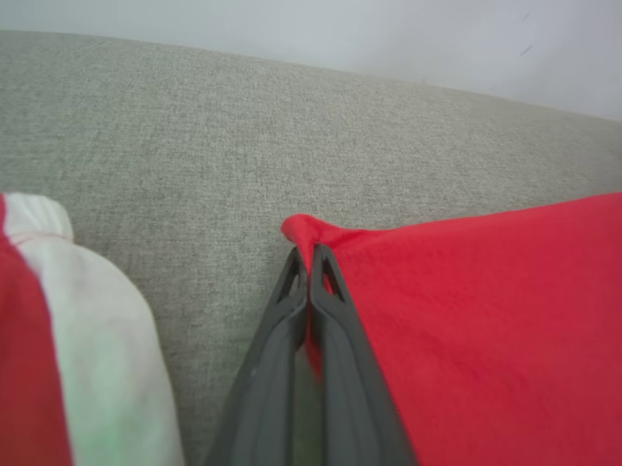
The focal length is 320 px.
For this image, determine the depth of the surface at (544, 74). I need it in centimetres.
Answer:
approx. 43.4 centimeters
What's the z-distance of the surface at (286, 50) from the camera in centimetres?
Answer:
approx. 33.9 centimeters
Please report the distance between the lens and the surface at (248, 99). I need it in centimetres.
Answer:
approx. 16.2 centimeters
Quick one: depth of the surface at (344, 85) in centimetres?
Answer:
approx. 19.5 centimeters
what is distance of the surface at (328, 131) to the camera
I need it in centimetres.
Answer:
approx. 15.8 centimeters
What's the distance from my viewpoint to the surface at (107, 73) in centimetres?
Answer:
approx. 15.3 centimeters
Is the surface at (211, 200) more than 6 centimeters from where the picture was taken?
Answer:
yep
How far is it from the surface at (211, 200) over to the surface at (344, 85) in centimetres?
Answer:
approx. 12.9 centimeters
